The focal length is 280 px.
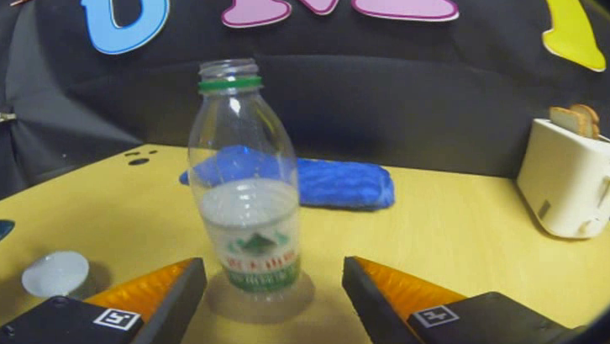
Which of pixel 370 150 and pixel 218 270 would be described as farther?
pixel 370 150

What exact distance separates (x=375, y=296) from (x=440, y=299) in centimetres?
2.9

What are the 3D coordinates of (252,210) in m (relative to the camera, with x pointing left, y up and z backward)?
(0.029, -0.024, -0.152)

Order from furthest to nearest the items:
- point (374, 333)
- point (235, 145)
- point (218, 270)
point (218, 270)
point (235, 145)
point (374, 333)

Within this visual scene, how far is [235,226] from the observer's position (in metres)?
0.153

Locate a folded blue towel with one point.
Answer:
(342, 184)

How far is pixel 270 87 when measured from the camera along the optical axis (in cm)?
47.5

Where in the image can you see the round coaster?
(270, 304)

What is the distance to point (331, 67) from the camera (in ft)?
1.439

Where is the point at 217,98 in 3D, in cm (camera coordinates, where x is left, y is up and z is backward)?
(4.7, 4.7, -14.4)

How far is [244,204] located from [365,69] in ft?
1.234

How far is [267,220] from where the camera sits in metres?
0.156

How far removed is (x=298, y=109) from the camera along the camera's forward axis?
49.0cm

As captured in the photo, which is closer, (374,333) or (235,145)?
(374,333)

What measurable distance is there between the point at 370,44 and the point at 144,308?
1.531 ft

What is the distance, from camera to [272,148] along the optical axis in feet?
0.510

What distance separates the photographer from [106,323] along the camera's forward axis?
57mm

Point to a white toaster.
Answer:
[573,177]

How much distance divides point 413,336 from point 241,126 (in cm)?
13.6

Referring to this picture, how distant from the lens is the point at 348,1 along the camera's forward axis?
36.1 centimetres

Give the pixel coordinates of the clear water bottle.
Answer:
[245,211]
